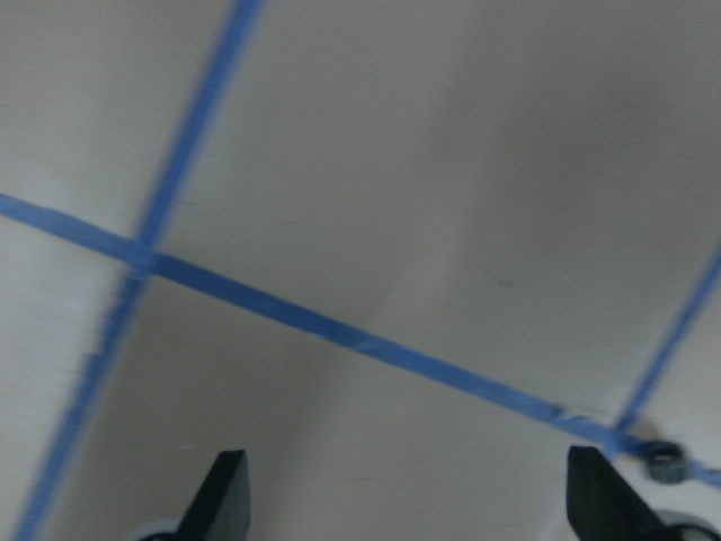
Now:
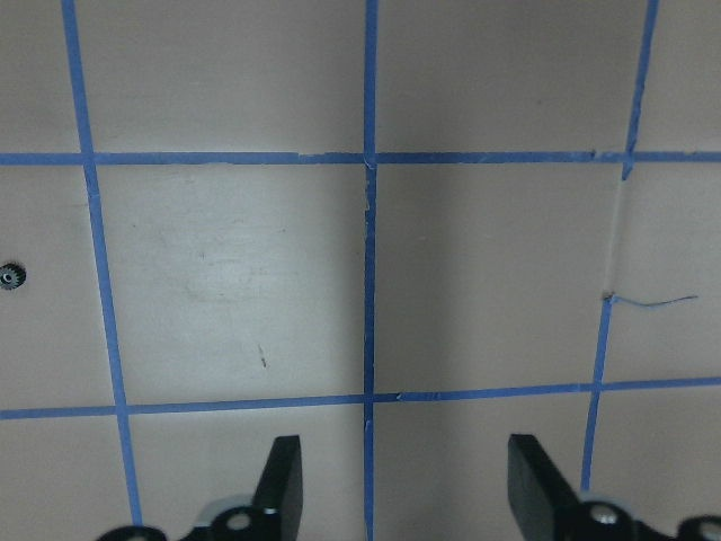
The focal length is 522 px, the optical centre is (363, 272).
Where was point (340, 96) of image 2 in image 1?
[234, 150]
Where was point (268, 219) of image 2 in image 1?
out of view
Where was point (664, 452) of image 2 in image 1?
out of view
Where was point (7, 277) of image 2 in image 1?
out of view
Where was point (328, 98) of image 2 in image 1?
[208, 144]
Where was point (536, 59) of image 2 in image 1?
[621, 245]
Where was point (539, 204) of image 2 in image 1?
[520, 493]
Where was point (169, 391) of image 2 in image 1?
out of view
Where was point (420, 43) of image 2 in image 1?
[430, 123]
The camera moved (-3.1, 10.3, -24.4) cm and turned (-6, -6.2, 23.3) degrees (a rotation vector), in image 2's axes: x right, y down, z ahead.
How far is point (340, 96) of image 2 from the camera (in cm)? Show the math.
Same point in image 1: (234, 150)
Lens distortion: small
Without the rotation = (234, 150) rotated by (6, 6.2, -23.3) degrees = (240, 147)
Disparity in x = 240 - 340 = -100 px
Pixels from centre = 240 - 363 = -123 px
Depth = (focal length * move right - pixels from centre * move ahead) / disparity = (522 * (-3.1) - (-123) * (-24.4)) / (-100) = (-1618.2 - 3001.2) / (-100) = -4619.4 / (-100) = 46.2 cm
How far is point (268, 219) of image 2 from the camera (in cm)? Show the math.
Same point in image 1: out of view, so can't triangulate
Depth ~ 48.4 cm
